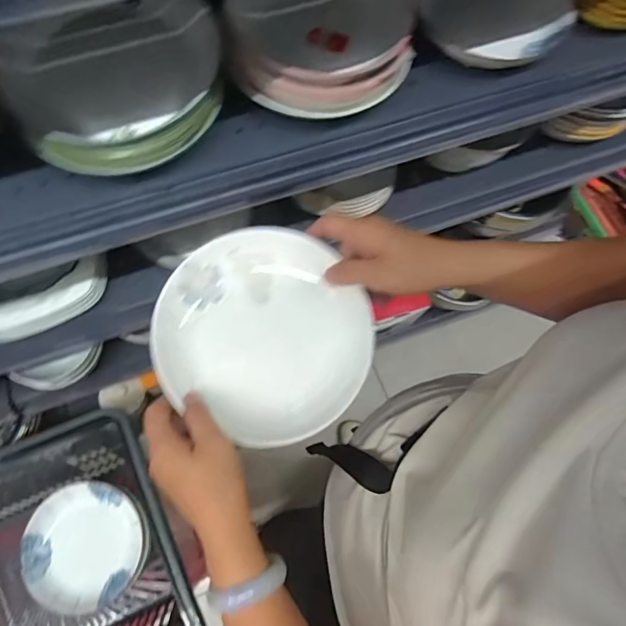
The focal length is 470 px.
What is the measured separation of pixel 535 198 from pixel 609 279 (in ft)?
1.592

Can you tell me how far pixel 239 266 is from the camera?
0.422 m

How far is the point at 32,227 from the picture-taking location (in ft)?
1.430

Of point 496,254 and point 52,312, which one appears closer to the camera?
point 496,254

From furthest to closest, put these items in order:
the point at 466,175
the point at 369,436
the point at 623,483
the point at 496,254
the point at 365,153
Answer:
the point at 466,175, the point at 365,153, the point at 369,436, the point at 496,254, the point at 623,483

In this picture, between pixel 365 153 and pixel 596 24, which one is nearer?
pixel 365 153

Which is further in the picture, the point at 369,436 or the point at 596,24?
the point at 596,24

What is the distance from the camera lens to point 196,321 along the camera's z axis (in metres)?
0.411

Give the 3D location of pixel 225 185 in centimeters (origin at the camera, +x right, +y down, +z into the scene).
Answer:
(-9.1, -13.0, 48.0)

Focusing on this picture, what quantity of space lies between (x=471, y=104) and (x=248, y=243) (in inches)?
12.08

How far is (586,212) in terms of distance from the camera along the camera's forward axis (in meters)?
1.356

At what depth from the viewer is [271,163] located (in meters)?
0.487

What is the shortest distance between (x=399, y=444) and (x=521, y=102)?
16.03 inches

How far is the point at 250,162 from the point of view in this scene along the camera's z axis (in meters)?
0.482

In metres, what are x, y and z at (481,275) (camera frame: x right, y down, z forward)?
(0.132, -0.029, 0.393)

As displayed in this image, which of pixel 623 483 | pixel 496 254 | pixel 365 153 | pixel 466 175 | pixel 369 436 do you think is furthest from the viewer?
pixel 466 175

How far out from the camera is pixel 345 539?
15.77 inches

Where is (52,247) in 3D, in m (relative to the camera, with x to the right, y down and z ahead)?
(-0.260, -0.065, 0.447)

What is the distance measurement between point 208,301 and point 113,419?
0.897 ft

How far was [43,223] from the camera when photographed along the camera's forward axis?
0.439m

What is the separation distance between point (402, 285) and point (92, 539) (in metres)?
0.589

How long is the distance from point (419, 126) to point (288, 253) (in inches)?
8.94

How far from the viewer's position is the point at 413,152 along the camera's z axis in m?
0.543
